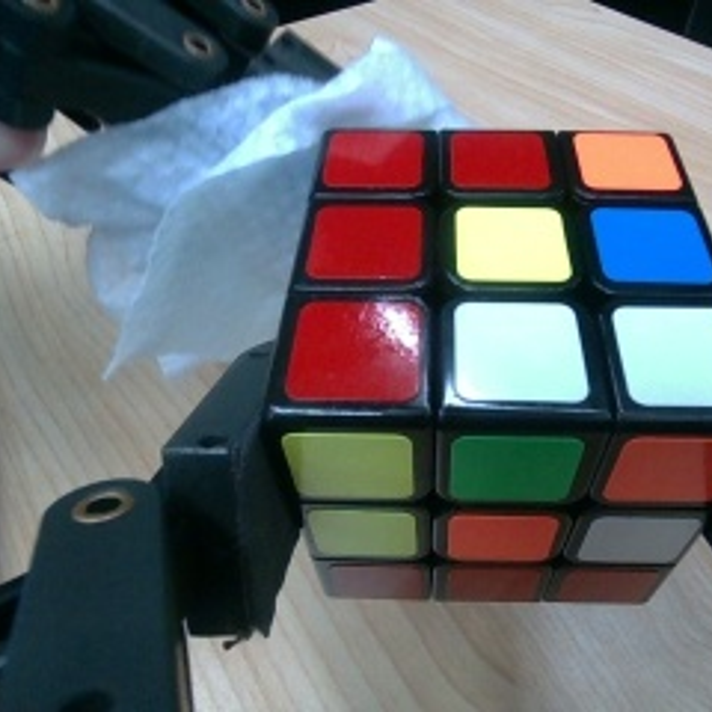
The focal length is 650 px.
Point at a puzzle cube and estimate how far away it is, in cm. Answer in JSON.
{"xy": [520, 416], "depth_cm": 6.1}
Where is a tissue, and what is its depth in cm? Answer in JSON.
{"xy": [182, 185], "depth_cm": 10.9}
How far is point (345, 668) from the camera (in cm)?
16.1
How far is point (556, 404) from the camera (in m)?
0.06
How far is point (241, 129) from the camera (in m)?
0.11
